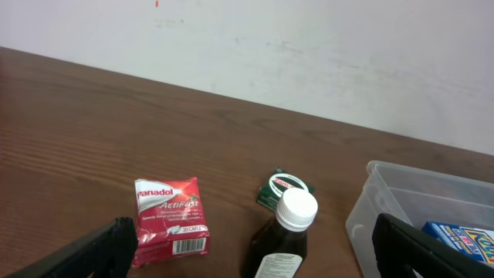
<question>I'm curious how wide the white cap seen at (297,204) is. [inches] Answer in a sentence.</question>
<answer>The white cap seen at (297,204) is approximately 1 in in width.</answer>
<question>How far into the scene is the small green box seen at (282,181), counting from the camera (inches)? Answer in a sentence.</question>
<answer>Relative to the camera, the small green box seen at (282,181) sits at a depth of 14 in.</answer>
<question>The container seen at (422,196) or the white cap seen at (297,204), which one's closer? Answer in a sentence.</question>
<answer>Between the white cap seen at (297,204) and the container seen at (422,196), the one closer to the camera is the white cap.</answer>
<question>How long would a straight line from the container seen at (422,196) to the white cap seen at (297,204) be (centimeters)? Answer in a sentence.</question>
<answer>The straight-line distance between the container seen at (422,196) and the white cap seen at (297,204) is 22 cm.</answer>
